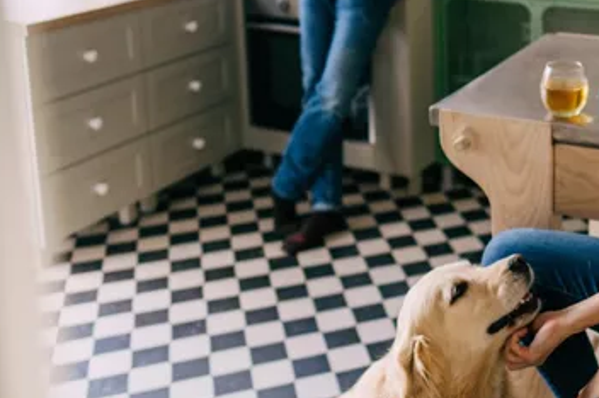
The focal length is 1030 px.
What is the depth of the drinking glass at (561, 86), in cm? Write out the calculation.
Edge pixels: (564, 60), (564, 119)
True size ≈ 10.7 cm
Apparent size = 119 - 60 = 59 px
Distance = focal length · true size / apparent size = 1030 · 10.7 / 59 = 186.8 cm
